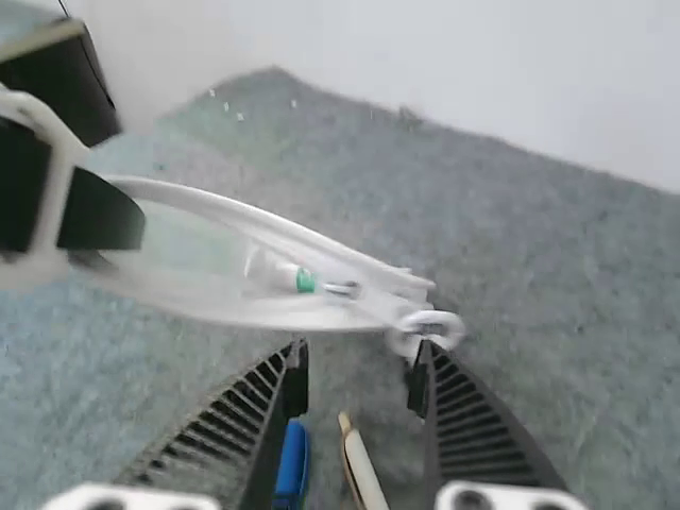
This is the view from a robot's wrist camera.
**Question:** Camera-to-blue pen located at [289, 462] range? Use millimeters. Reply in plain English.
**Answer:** About 254 millimetres from the camera.

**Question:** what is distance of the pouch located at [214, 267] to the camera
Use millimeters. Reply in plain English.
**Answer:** Looks like 187 millimetres.

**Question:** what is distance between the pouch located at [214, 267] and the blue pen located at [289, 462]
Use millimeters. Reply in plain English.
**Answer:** Approximately 127 millimetres.

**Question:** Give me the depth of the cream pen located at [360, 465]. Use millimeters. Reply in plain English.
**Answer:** It's roughly 248 millimetres from the lens.

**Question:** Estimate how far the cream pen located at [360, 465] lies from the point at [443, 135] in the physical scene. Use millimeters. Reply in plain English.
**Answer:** Roughly 339 millimetres in a straight line.

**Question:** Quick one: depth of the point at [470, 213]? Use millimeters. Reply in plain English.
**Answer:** Estimated at 394 millimetres.

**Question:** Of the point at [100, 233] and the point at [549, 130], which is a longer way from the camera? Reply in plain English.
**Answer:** The point at [549, 130], it's more distant.

